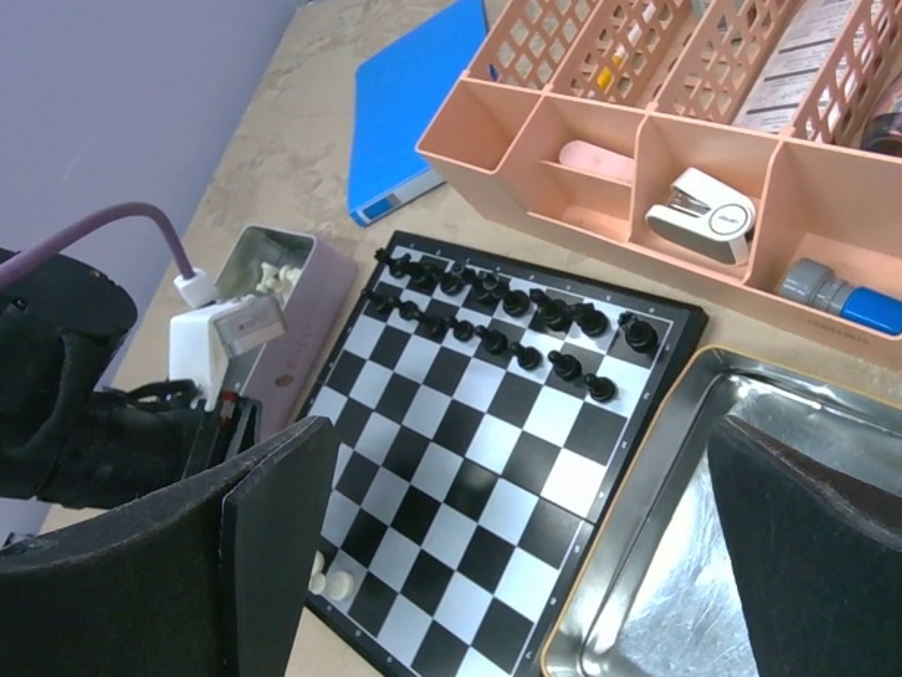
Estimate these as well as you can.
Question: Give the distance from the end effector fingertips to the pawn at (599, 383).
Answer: 9.4 inches.

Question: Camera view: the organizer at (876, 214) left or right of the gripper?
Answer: Right.

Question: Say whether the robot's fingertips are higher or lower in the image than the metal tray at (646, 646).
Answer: Higher.

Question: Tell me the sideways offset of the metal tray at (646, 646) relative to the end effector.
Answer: 2.6 inches right.

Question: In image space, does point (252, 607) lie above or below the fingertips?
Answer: Below.

